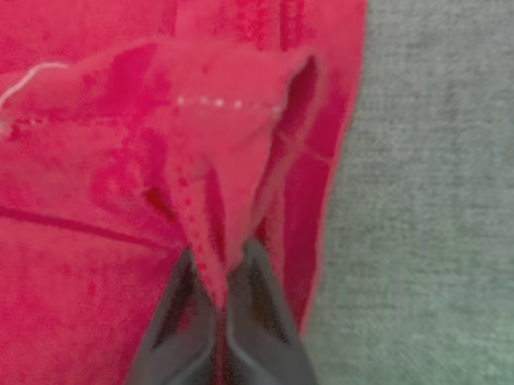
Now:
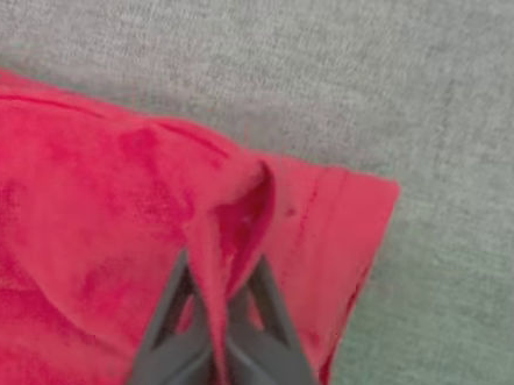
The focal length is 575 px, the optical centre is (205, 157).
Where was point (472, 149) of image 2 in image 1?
[512, 176]
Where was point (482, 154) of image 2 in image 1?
out of view
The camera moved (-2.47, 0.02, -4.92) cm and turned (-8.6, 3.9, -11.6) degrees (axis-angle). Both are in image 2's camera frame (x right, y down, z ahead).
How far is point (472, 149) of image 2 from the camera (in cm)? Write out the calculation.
Match in image 1: (512, 176)
Lens distortion: small
Corrected for the turn = (512, 176) rotated by (8.6, -3.9, 11.6) degrees = (462, 146)
Parallax in x = 462 − 472 = -10 px
Pixels from centre = 462 − 205 = 257 px
Depth = (focal length × move right − pixels from centre × move ahead) ÷ parallax = (575 × (-2.47) − 257 × (-4.92)) ÷ (-10) = (-1420.25 − (-1264.44)) ÷ (-10) = -155.81 ÷ (-10) = 15.6 cm
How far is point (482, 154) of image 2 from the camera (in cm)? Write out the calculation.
Match in image 1: out of view, so can't triangulate
Depth by eye ≈ 15.0 cm
